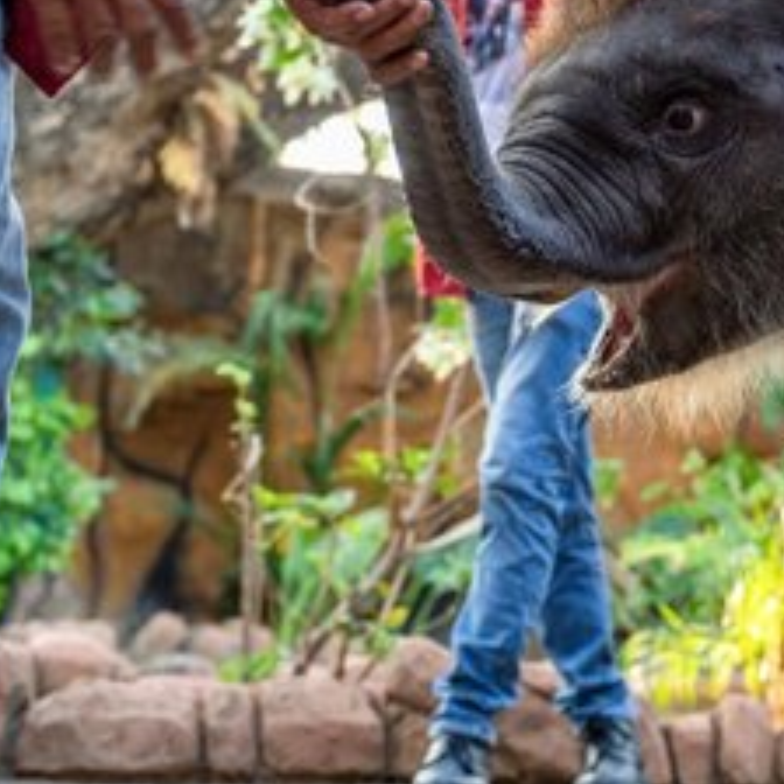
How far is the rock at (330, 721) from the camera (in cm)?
731.2
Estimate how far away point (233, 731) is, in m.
7.236
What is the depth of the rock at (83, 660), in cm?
899.2
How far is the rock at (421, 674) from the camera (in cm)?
737.9
